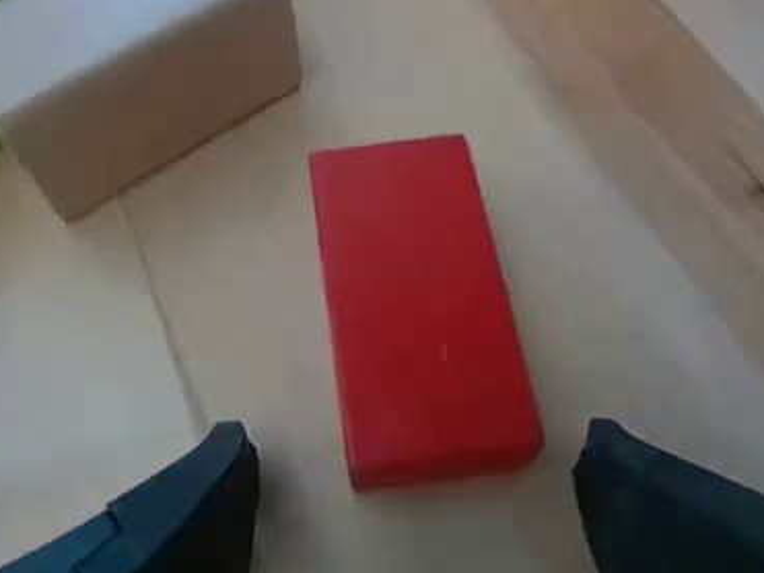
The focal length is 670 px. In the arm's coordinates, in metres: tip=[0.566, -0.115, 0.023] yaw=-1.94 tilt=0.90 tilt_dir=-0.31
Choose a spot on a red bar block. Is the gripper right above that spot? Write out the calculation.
Red bar block: pixel (437, 398)
Going straight down, the gripper lands at: (415, 458)
Gap right in the picture ≈ 0.004 m
Gap up in the picture ≈ 0.005 m
Picture right, in the arm's axes = (cos(yaw), sin(yaw)) = (cos(-1.94), sin(-1.94)) = (-0.361, -0.933)
Picture up, in the arm's axes = (-sin(yaw), cos(yaw)) = (0.933, -0.361)
Move = gap right * picture right + gap up * picture up = 0.004 * (-0.361, -0.933) + 0.005 * (0.933, -0.361) = (0.003, -0.006) m
Goal = tip + move = (0.566, -0.115) + (0.003, -0.006) = (0.569, -0.121) m
Distance to move = sqrt(0.003^2 + (-0.006)^2) = 0.007 m
Lined up (within 0.02 m)? 0.007 < 0.02, so yes
